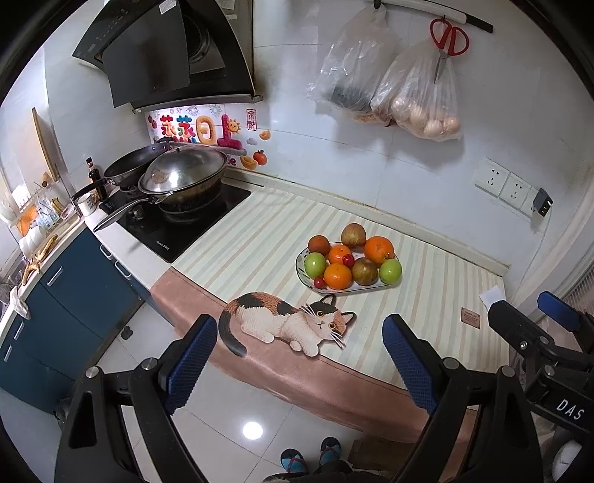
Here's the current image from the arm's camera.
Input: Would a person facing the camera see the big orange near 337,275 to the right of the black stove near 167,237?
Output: no
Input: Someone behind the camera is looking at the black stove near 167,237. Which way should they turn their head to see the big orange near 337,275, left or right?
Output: right
